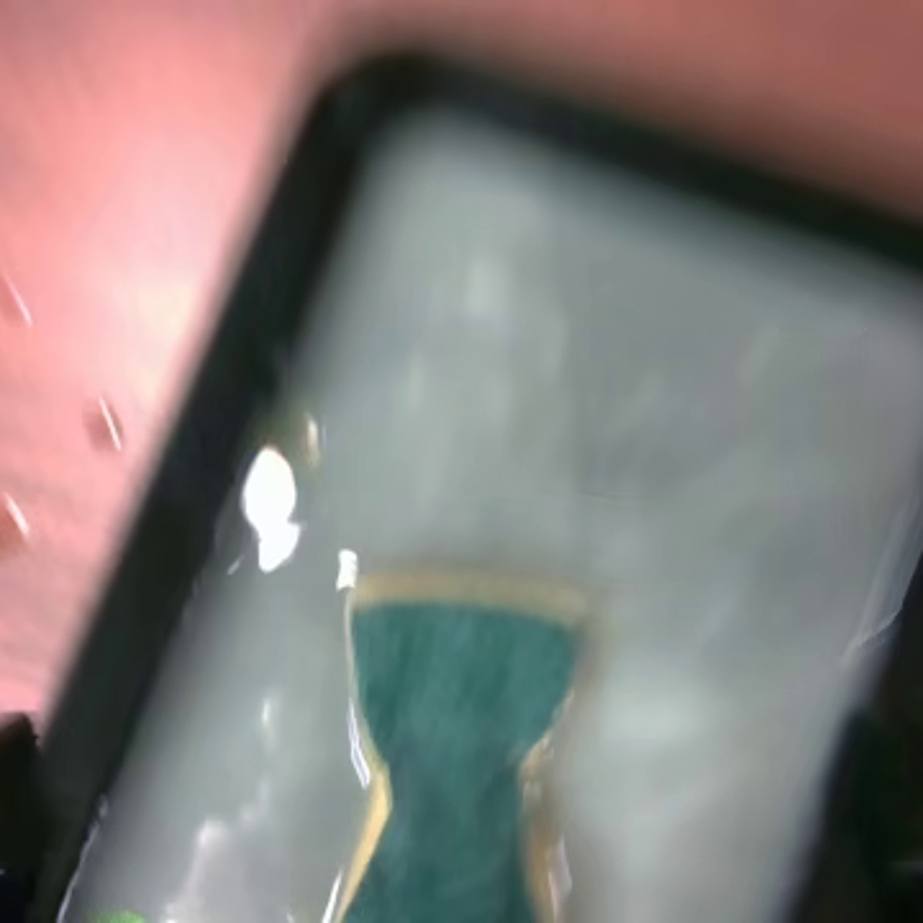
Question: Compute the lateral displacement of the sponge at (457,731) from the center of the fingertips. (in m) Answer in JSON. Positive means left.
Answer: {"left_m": -0.002}

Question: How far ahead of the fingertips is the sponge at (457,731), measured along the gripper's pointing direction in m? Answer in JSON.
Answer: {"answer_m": 0.092}

